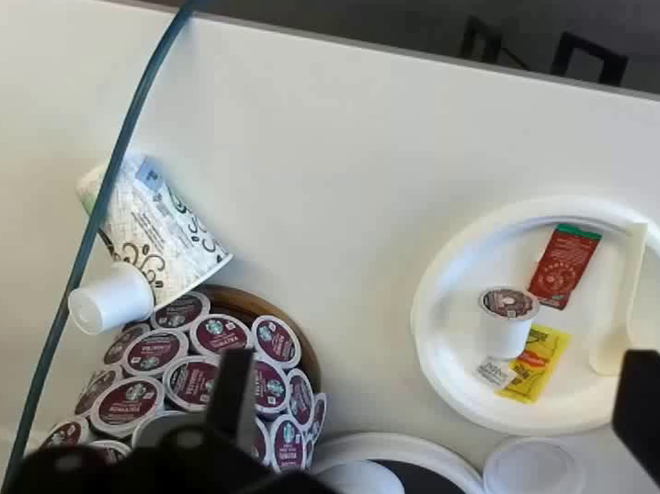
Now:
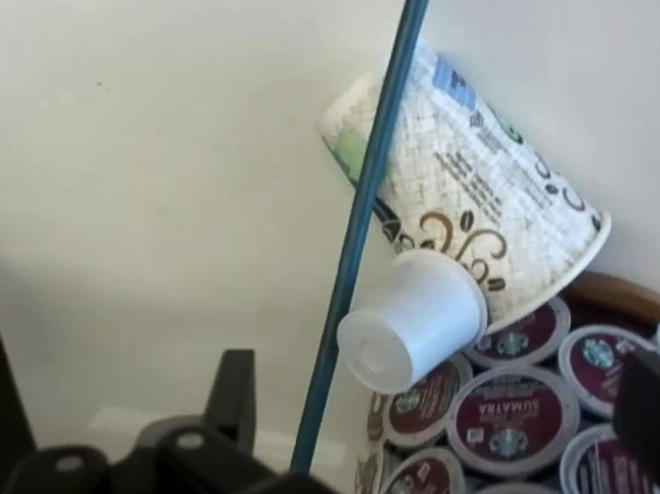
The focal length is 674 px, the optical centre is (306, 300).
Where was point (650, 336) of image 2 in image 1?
[249, 323]
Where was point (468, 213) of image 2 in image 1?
[146, 245]
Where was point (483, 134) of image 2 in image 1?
[160, 206]
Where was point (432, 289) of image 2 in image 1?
[123, 283]
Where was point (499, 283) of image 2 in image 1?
[160, 283]
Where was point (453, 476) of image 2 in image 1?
[117, 376]
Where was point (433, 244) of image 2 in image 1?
[129, 260]
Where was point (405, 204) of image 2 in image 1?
[116, 236]
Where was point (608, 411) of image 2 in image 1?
[205, 352]
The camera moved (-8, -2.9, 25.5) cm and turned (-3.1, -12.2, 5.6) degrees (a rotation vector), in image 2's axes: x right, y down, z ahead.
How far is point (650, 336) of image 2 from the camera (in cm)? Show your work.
Same point in image 1: (249, 323)
Lens distortion: small
With the camera's turn undone = (249, 323) rotated by (3.1, 12.2, -5.6) degrees = (394, 285)
Disparity in x = 394 - 650 = -256 px
Pixels from centre = 394 - 306 = 88 px
Depth = (focal length · move right - pixels from centre · move ahead) / disparity = (674 · (-8) - 88 · 25.5) / (-256) = (-5392 - 2244) / (-256) = -7636 / (-256) = 29.8 cm
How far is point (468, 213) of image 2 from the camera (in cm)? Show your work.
Same point in image 1: (146, 245)
Lens distortion: small
With the camera's turn undone = (146, 245) rotated by (3.1, 12.2, -5.6) degrees = (286, 219)
Disparity in x = 286 - 468 = -182 px
Pixels from centre = 286 - 306 = -20 px
Depth = (focal length · move right - pixels from centre · move ahead) / disparity = (674 · (-8) - (-20) · 25.5) / (-182) = (-5392 - (-510)) / (-182) = -4882 / (-182) = 26.8 cm
